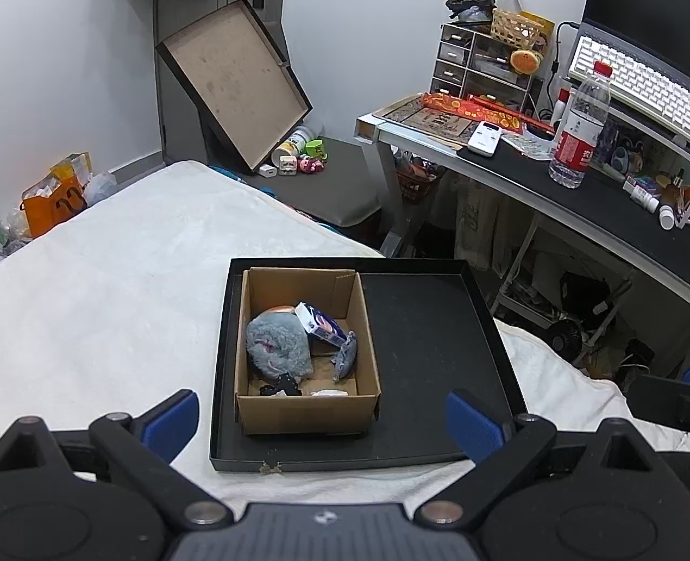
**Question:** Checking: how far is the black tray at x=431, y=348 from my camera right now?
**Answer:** 59.8 centimetres

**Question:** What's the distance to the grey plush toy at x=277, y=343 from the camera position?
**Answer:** 48.0 centimetres

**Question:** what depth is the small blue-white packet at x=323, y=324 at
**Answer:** 52.3 centimetres

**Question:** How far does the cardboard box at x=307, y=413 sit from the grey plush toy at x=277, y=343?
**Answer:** 9.9 centimetres

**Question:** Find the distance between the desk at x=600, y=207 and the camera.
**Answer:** 56.4 centimetres

